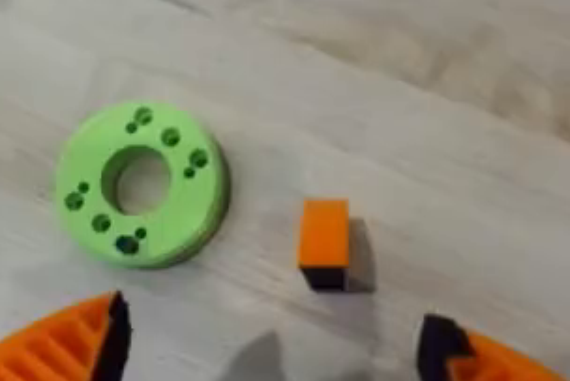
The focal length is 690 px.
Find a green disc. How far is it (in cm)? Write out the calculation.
Position in the image: (139, 241)
Endpoints: (57, 184), (227, 184)
Apparent span = 227 - 57 = 170 px
Real span ≈ 9.0 cm
Depth = focal length · real span / apparent span = 690 · 9.0 / 170 = 36.5 cm
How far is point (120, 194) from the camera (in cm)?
37.3
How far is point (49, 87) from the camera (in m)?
0.39
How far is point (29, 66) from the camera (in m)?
0.39
